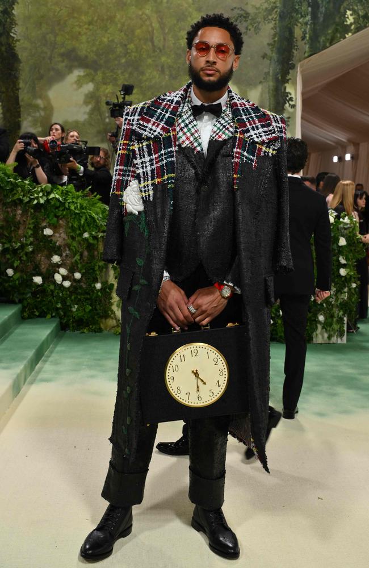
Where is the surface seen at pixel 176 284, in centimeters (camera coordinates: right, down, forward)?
(-3, 0, 209)

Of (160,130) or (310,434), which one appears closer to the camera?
(160,130)

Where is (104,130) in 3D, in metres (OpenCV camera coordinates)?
(-1.68, -3.21, 12.98)

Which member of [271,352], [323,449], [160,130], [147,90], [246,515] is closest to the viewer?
[160,130]

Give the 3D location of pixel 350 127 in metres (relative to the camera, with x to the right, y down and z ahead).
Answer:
(4.96, -4.67, 18.56)

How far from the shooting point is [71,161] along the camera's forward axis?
625cm

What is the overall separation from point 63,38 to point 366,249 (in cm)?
894

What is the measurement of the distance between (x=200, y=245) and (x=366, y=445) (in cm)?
200

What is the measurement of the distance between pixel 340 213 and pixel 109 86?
27.2ft

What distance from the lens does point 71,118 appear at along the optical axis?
1294cm

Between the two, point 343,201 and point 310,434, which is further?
point 343,201

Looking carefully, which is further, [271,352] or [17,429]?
[271,352]

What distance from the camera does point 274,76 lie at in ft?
42.1

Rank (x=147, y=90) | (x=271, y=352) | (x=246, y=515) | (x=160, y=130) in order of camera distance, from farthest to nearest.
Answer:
(x=147, y=90), (x=271, y=352), (x=246, y=515), (x=160, y=130)

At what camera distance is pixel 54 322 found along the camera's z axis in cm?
584

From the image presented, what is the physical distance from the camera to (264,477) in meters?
2.97

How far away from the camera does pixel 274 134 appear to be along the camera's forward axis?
2.05 metres

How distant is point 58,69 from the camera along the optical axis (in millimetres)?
12797

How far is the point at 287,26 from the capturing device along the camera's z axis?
499 inches

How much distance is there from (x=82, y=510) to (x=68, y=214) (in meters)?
3.77

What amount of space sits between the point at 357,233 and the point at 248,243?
4199 millimetres

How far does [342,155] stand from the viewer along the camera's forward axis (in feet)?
70.1

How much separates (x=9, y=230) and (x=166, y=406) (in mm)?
4335
